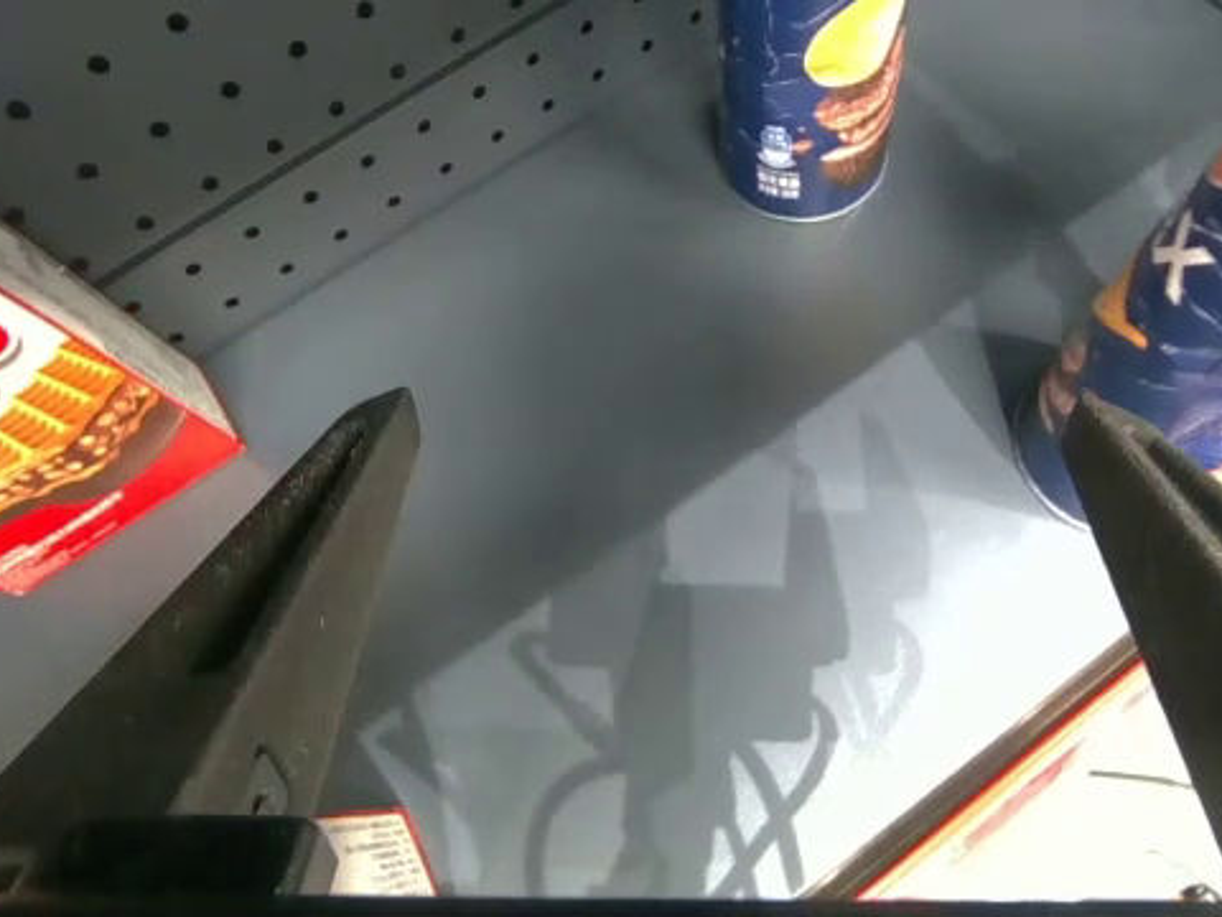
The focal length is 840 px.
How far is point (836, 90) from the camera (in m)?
0.27
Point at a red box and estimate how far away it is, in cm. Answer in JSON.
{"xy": [44, 421], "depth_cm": 24.9}
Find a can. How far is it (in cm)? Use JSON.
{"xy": [808, 49], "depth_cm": 24.9}
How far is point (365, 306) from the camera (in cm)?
33.1
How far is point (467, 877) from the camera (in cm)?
25.6
